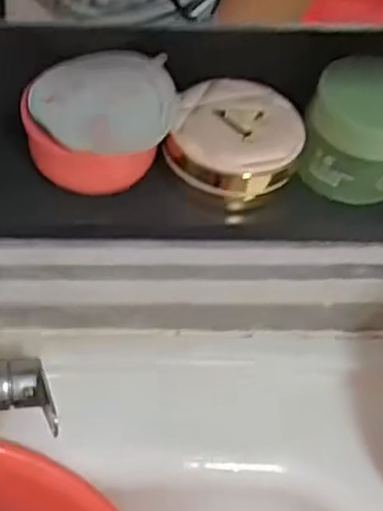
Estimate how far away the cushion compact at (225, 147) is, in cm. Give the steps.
Edges: (165, 139), (306, 139)
True size ≈ 7.7 cm
Size in pixels = 306 - 165 = 141 px
Focal length ≈ 760 px
Depth = focal length · true size / size in pixels = 760 · 7.7 / 141 = 41.5 cm
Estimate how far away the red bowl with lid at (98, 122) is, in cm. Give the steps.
Edges: (19, 108), (178, 108)
True size ≈ 8.5 cm
Size in pixels = 178 - 19 = 159 px
Depth = focal length · true size / size in pixels = 760 · 8.5 / 159 = 40.6 cm
